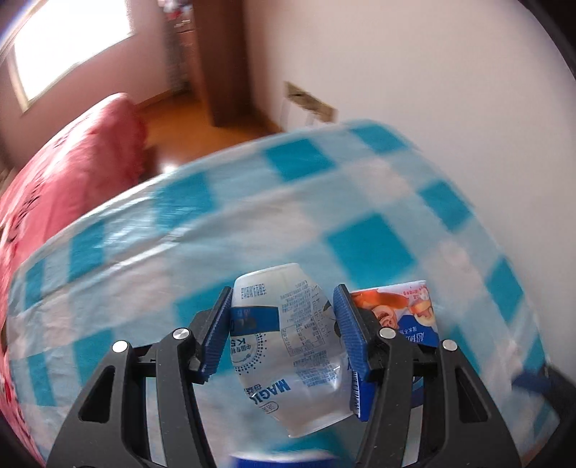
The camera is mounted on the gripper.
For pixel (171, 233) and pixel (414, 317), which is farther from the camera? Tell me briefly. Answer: Comparing how far pixel (171, 233) and pixel (414, 317) are from the camera, the farther is pixel (171, 233).
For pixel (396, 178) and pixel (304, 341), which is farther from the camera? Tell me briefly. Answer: Comparing how far pixel (396, 178) and pixel (304, 341) are from the camera, the farther is pixel (396, 178).
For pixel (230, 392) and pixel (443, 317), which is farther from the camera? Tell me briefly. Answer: Comparing how far pixel (230, 392) and pixel (443, 317) are from the camera, the farther is pixel (443, 317).
